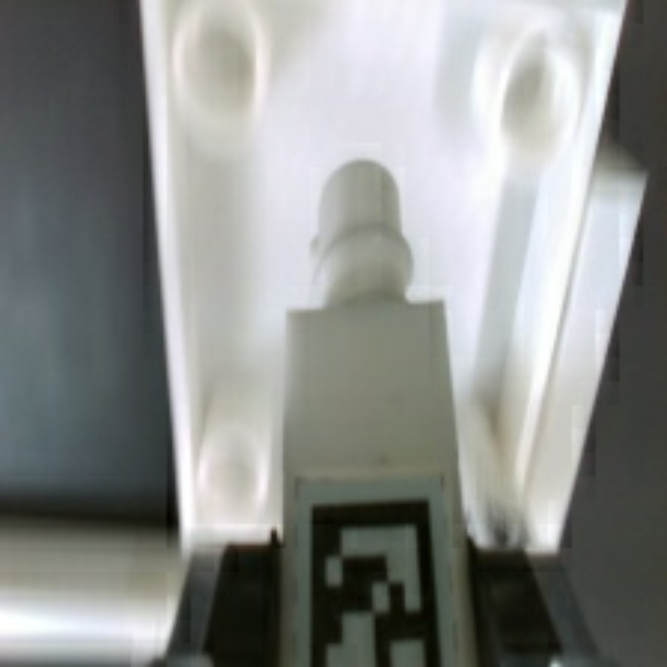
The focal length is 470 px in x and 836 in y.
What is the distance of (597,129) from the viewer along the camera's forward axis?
179 millimetres

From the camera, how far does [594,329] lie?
8.10 inches

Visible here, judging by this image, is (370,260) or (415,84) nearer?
(370,260)

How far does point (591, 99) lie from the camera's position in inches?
6.97

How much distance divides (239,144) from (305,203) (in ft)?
0.10

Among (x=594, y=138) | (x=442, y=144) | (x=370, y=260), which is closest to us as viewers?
(x=370, y=260)

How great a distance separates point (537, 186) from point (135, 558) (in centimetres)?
23.6

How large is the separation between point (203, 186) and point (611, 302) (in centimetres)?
17.8

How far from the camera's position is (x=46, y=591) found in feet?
0.82

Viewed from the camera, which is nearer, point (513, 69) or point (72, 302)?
point (513, 69)

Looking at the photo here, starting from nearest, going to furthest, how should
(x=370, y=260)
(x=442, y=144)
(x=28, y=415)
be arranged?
1. (x=370, y=260)
2. (x=442, y=144)
3. (x=28, y=415)

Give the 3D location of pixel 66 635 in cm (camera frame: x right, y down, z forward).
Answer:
(-14.4, 9.2, 25.0)

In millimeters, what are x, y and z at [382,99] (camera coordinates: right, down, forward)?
(19, -54, 198)

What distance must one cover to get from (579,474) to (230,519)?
194 mm

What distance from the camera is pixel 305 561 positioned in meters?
0.07

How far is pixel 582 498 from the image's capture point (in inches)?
10.80

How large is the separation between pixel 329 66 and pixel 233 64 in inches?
1.51

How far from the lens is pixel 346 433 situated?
7.9 centimetres

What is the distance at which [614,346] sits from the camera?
243 mm

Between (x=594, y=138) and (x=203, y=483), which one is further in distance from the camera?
(x=203, y=483)

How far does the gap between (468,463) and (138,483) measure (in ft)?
0.58

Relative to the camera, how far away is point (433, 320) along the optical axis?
0.274 feet

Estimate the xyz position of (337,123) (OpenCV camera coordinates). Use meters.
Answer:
(0.000, -0.049, 0.200)
